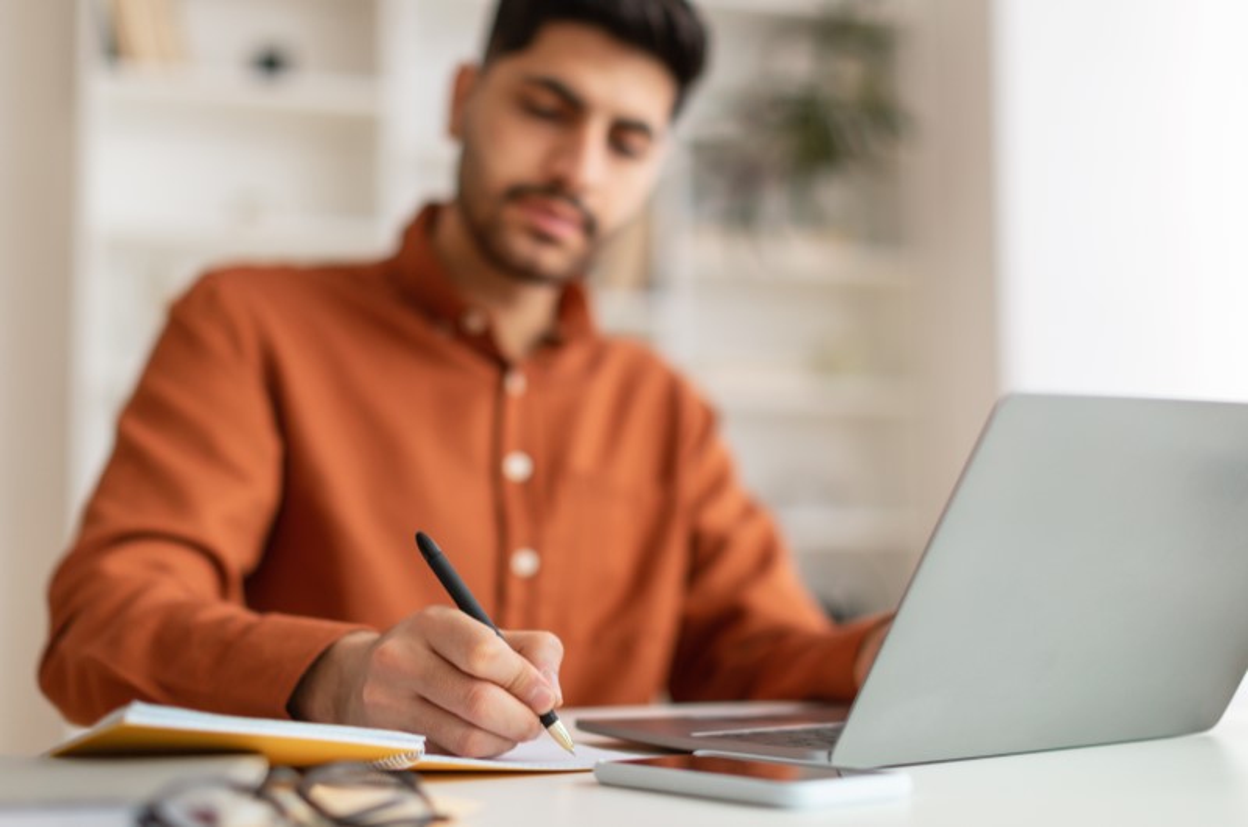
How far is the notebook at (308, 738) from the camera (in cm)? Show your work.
Opposite edges: (76, 734), (638, 756)
True size ≈ 25.9 cm
Size in the image = √((638 - 76)² + (756 - 734)²) = 562 px
Focal length ≈ 1320 px
Depth = focal length · true size / size in the image = 1320 · 25.9 / 562 = 60.8 cm
